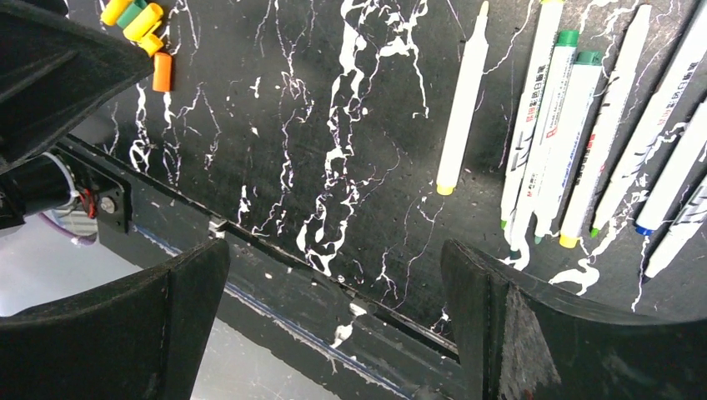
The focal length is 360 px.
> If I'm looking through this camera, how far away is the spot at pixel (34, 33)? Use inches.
5.3 inches
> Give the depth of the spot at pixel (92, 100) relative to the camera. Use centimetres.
16.0 centimetres
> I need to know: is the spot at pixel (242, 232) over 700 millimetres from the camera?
no
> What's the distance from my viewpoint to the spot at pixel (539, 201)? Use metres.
0.215 metres
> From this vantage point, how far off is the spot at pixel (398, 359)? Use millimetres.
318 millimetres
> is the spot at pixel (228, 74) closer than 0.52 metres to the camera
yes
